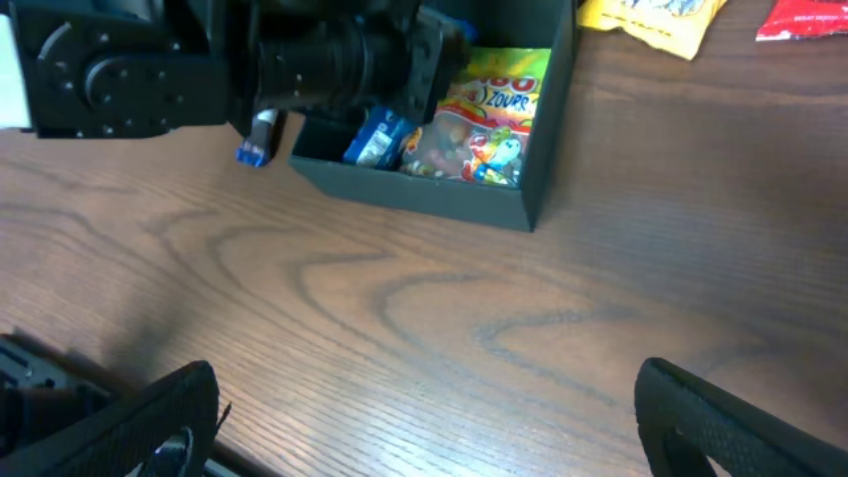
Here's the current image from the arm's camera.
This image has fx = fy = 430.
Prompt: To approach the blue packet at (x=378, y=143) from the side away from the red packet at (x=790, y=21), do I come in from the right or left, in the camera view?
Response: left

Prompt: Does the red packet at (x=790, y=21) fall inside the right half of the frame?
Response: yes

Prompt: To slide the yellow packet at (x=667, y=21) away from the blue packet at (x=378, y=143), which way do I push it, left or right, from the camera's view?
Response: right

